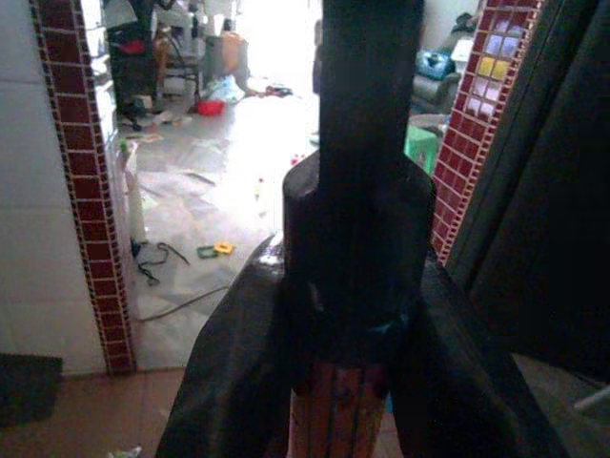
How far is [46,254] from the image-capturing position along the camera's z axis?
81.5 cm

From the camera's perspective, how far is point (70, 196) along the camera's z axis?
2.512 feet

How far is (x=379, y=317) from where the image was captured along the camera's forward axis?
2.47 inches

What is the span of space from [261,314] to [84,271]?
0.929 meters

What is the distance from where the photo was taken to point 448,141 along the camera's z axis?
111.2 centimetres

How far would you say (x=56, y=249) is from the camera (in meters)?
0.814

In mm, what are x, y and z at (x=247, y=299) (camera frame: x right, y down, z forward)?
(-10, 12, 66)

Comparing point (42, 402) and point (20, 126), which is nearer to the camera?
point (20, 126)

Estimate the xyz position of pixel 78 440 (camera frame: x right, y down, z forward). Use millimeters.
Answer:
(-506, 471, 855)

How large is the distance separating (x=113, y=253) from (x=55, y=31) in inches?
16.95

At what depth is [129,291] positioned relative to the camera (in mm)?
944

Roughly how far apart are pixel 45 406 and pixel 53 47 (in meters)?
0.781

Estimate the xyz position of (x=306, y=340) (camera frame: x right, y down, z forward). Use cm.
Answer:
(0.0, 2.0, 6.9)

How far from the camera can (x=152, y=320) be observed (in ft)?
3.843

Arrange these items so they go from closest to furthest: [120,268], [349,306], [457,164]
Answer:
1. [349,306]
2. [120,268]
3. [457,164]

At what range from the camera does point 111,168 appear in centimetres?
79.5

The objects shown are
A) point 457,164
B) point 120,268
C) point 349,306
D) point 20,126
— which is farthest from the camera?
point 457,164

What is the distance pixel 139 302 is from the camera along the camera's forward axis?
122.2 cm

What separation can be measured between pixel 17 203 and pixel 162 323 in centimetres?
54.6

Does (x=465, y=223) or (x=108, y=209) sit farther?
(x=465, y=223)

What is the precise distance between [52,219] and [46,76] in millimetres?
280

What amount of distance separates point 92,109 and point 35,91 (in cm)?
8.7

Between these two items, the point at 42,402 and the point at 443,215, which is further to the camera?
the point at 443,215
